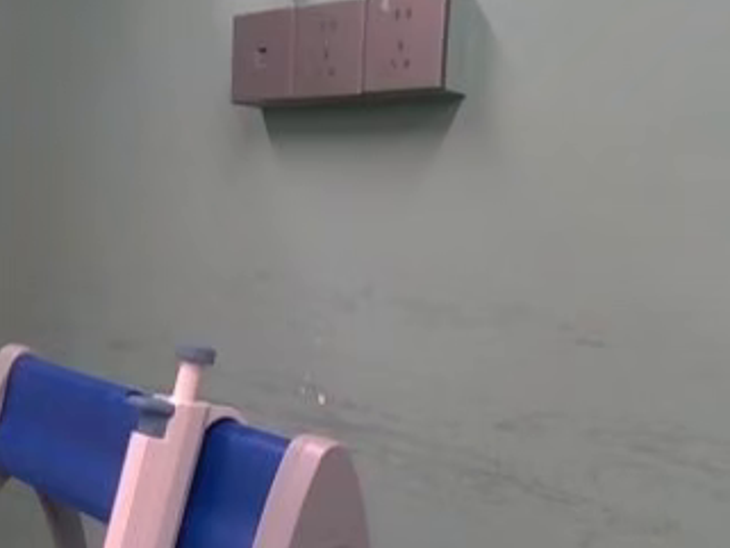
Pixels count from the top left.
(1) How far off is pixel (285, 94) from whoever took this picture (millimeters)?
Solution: ~885 mm.
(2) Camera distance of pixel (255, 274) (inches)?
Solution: ~37.6 in.
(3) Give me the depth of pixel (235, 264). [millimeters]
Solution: ~974 mm.
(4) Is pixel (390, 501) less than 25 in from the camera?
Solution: Nope.
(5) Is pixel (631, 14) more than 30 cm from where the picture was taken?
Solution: Yep.
